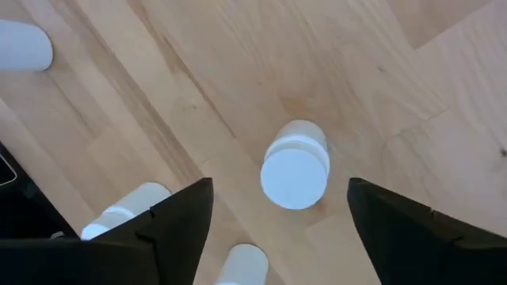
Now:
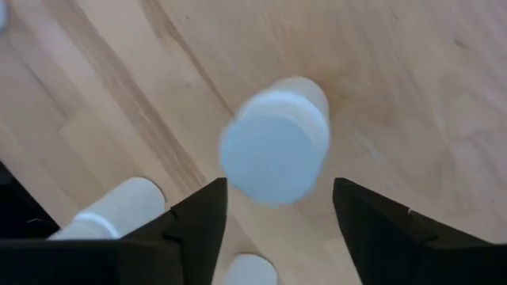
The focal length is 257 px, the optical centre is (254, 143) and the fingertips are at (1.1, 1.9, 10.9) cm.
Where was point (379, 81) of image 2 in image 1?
[333, 98]
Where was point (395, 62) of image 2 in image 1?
[342, 84]
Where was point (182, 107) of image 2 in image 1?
[189, 123]
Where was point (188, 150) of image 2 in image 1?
[193, 156]
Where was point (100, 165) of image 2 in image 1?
[118, 174]
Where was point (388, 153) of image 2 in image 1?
[345, 149]
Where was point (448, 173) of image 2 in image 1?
[389, 162]
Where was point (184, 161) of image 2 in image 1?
[189, 166]
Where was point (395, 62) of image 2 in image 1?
[342, 83]
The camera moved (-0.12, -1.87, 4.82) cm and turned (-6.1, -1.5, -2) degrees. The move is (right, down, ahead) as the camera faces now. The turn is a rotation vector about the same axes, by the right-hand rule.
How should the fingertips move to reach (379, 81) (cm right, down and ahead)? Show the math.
Match in image 1: (333, 98)
Lens distortion: small
Corrected for the turn = (333, 98) rotated by (6.1, 1.5, 2) degrees = (345, 72)
Disparity in x = 345 - 379 = -34 px
Pixels from centre = 345 - 254 = 91 px
Depth = (focal length * move right - pixels from centre * move ahead) / disparity = (257 * (-0.12) - 91 * 4.82) / (-34) = (-30.84 - 438.62) / (-34) = -469.46 / (-34) = 13.8 cm
Right of the camera = (x - centre x) * depth / focal length = (379 - 254) * 13.8 / 257 = 6.7 cm
Down from the camera = (y - centre y) * depth / focal length = (81 - 143) * 13.8 / 257 = -3.3 cm
From the fingertips = (right, down, depth) - fingertips = (6.7, -3.3, 13.8) - (1.1, 1.9, 10.9) = (5.6, -5.2, 2.9) cm
Between the fingers? no
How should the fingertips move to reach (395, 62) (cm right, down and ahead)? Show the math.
Match in image 1: (342, 84)
Lens distortion: small
Corrected for the turn = (342, 84) rotated by (6.1, 1.5, 2) degrees = (355, 57)
Disparity in x = 355 - 395 = -40 px
Pixels from centre = 355 - 254 = 101 px
Depth = (focal length * move right - pixels from centre * move ahead) / disparity = (257 * (-0.12) - 101 * 4.82) / (-40) = (-30.84 - 486.82) / (-40) = -517.66 / (-40) = 12.9 cm
Right of the camera = (x - centre x) * depth / focal length = (395 - 254) * 12.9 / 257 = 7.1 cm
Down from the camera = (y - centre y) * depth / focal length = (62 - 143) * 12.9 / 257 = -4.1 cm
From the fingertips = (right, down, depth) - fingertips = (7.1, -4.1, 12.9) - (1.1, 1.9, 10.9) = (6.0, -6.0, 2.0) cm
Between the fingers? no
